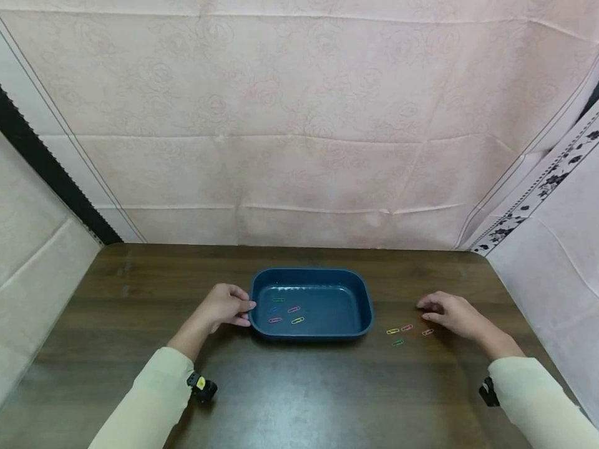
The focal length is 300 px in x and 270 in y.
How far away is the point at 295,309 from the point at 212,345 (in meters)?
0.18

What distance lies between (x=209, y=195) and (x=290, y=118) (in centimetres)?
24.7

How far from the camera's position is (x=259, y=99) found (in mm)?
452

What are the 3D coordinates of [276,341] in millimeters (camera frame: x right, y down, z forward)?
(-47, 263, 595)

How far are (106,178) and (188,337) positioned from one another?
0.37 metres

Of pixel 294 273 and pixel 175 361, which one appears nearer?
pixel 175 361

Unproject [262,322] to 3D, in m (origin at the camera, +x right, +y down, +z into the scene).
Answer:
(-0.078, 0.224, 0.607)

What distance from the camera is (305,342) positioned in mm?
598

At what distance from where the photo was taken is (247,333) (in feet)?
1.98

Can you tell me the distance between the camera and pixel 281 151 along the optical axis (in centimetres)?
53.5

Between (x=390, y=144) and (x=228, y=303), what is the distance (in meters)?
0.41

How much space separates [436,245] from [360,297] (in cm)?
30.0

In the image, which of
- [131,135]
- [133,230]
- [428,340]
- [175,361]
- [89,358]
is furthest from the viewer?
[133,230]

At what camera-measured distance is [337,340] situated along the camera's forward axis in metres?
0.60

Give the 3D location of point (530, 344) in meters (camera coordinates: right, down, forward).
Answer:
(0.485, 0.280, 0.641)

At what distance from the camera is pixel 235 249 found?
78.0cm

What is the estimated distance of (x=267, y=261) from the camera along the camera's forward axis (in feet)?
2.48

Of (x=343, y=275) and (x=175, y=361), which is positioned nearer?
(x=175, y=361)

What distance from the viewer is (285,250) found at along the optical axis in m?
0.79

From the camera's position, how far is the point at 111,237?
72.7 cm

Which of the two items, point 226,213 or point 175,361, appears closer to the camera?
point 175,361

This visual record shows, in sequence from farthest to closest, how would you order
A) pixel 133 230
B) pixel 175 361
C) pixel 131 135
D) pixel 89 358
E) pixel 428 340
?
1. pixel 133 230
2. pixel 428 340
3. pixel 89 358
4. pixel 131 135
5. pixel 175 361

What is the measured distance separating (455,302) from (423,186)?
25.8 centimetres
